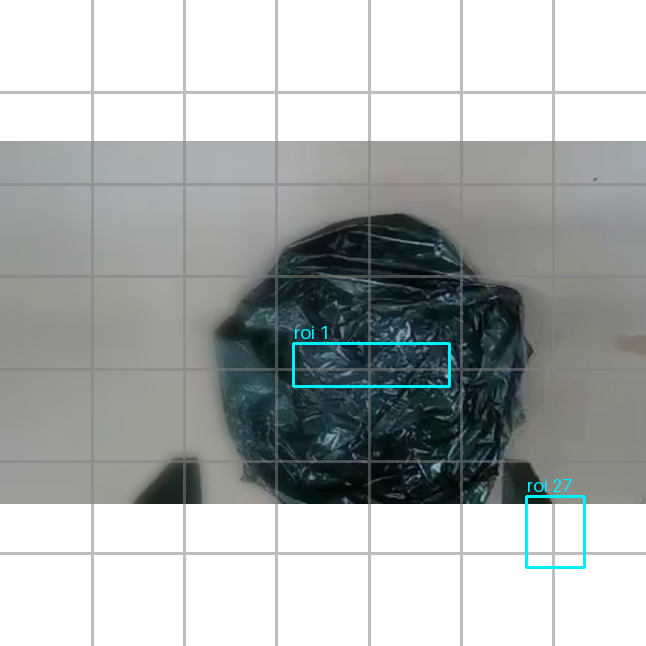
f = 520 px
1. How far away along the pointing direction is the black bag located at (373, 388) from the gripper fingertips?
0.410 metres
